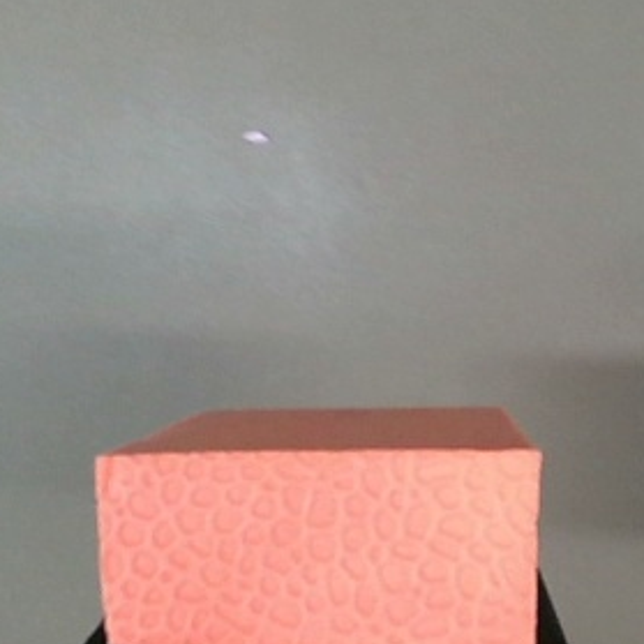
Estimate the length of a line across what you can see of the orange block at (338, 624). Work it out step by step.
Actual span ≈ 5.9 cm
Endpoints: (107, 624), (534, 624)
Apparent span = 534 - 107 = 427 px
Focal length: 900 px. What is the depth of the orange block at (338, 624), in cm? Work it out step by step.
Depth = focal length × actual span / apparent span = 900 × 5.9 / 427 = 12.4 cm
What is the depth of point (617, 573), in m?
0.332
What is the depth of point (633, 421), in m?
0.326
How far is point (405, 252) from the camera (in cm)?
33.7
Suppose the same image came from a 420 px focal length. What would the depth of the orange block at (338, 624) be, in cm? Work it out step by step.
Depth = focal length × actual span / apparent span = 420 × 5.9 / 427 = 5.8 cm
